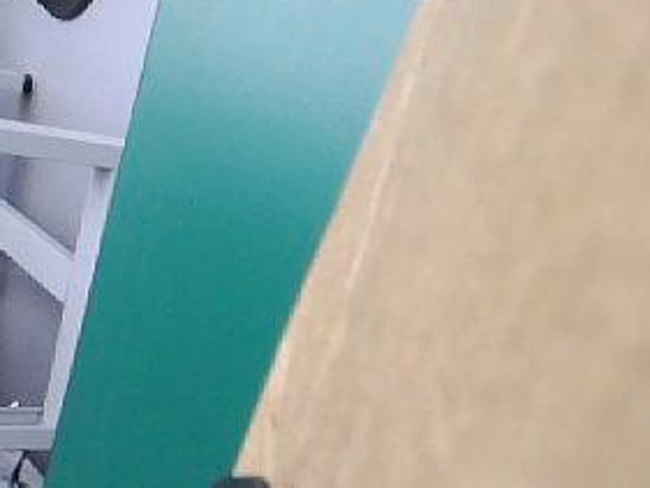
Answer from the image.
i need the depth for the surface at (255, 158)
[centimeters] A rough figure will do. Reply in plain English. Estimated at 45 centimeters.
How far do you reckon the surface at (255, 158) is from the surface at (264, 89)? [centimeters] A rough figure will do. Reply in plain English. About 3 centimeters apart.
dist the surface at (248, 8) to the surface at (301, 156)? [centimeters] A rough figure will do. Reply in plain English. 8 centimeters
between the surface at (248, 8) and the surface at (366, 40) which is further from camera
Reply in plain English. The surface at (248, 8) is deeper.
Let me know the depth of the surface at (287, 56). [centimeters] A rough figure will do. Reply in plain English. I'd estimate 44 centimeters.
